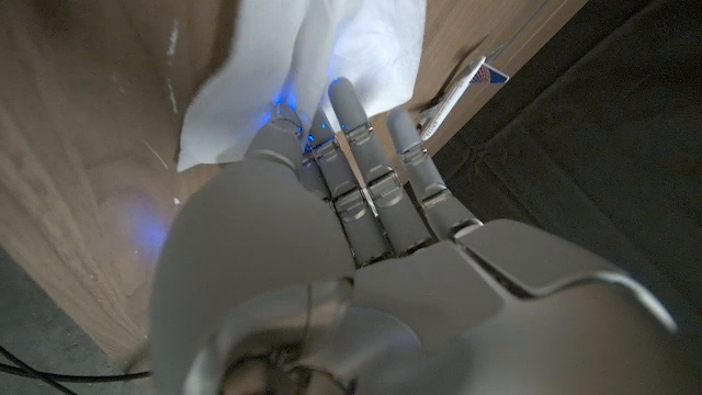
Seen from the camera, the point at [239, 124] lies at a depth of 4.9 inches.
The distance between the camera and the towel @ [296, 66] comes out to 4.5 inches.
From the viewpoint of this photo, the point at [180, 142] is 4.6 inches away.
The distance from the camera to the point at [99, 23] is 2.7 inches.
The distance of the point at [99, 23] from the point at [536, 48] is about 24.8 inches.
Between the point at [612, 199] and the point at [61, 246], the one more in the foreground is the point at [61, 246].
The distance between the lens and the point at [455, 87] is 10.9 inches.
The distance from the towel @ [296, 66] to the point at [612, 199] is 26.3 inches.
